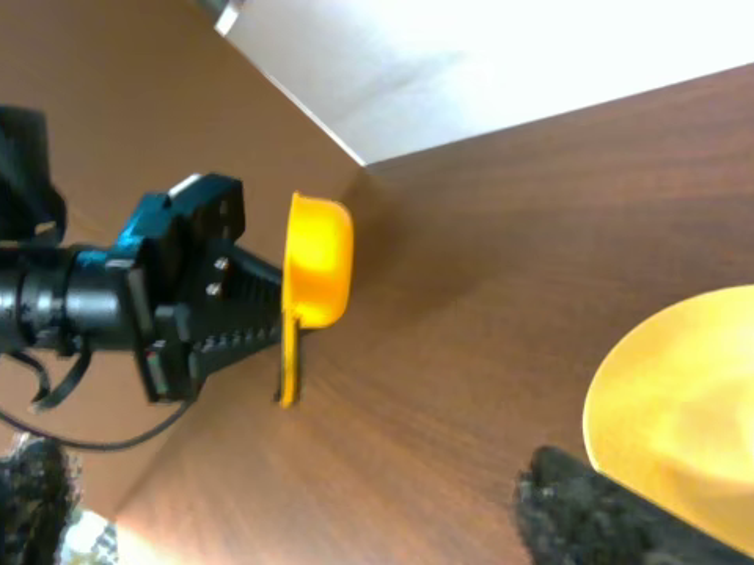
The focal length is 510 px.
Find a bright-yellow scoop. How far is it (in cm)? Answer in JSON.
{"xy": [322, 236], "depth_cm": 22.4}
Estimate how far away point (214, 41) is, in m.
0.910
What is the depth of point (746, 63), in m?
0.427
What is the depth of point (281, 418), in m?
0.652
